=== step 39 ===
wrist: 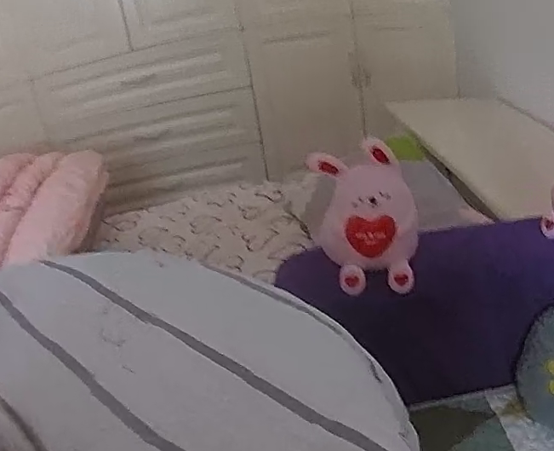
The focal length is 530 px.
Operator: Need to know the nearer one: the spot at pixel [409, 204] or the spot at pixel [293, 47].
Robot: spot at pixel [409, 204]
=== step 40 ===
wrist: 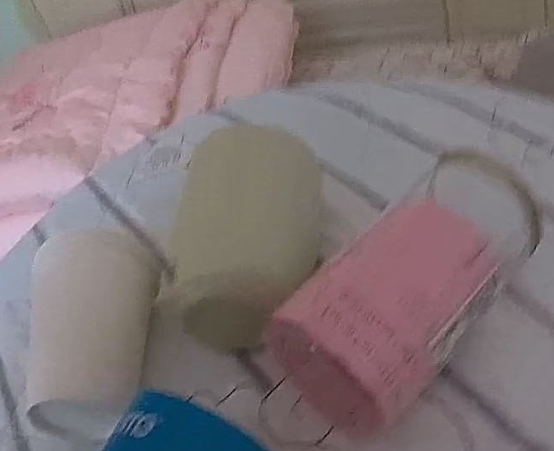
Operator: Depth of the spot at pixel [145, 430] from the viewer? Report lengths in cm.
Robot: 16.6
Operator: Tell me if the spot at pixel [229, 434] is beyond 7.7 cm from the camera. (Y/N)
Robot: Y
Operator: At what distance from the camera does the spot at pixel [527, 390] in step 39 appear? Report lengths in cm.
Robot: 58.1
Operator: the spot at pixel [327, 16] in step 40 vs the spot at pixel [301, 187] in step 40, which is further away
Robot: spot at pixel [327, 16] in step 40
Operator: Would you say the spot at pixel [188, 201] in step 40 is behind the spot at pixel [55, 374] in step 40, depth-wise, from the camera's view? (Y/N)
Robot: Y
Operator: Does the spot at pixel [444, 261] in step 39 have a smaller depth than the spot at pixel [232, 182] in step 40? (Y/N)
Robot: N
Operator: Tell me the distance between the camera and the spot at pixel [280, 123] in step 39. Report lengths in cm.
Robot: 194.9
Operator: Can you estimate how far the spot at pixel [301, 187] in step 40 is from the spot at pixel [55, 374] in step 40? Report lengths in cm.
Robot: 15.2
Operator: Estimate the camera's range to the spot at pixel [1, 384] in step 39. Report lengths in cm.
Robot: 29.7
